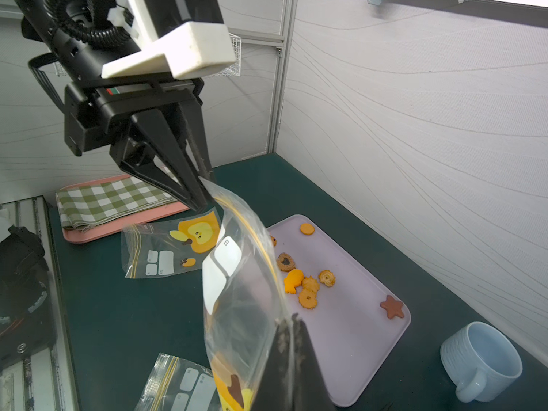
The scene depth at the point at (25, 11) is 20.3 centimetres.
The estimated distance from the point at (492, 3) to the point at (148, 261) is 83.3 centimetres.
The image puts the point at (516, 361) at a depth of 42.7 centimetres.
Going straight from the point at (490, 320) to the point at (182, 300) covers 72.2 centimetres.
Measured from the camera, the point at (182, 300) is 50.9 centimetres away.
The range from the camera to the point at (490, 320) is 58.2 centimetres.
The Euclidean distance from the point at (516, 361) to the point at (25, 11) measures 78.7 centimetres.
